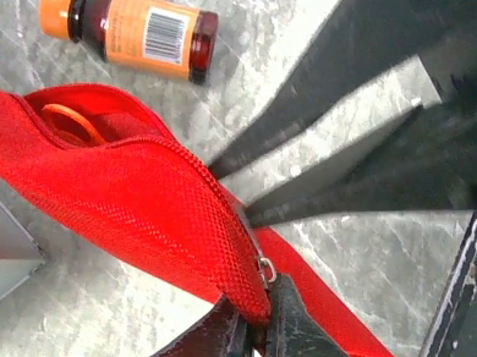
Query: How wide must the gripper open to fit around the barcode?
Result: Close to 0.021 metres.
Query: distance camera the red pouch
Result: Roughly 0.122 metres from the viewpoint.
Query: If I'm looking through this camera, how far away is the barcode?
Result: I'd say 0.273 metres.
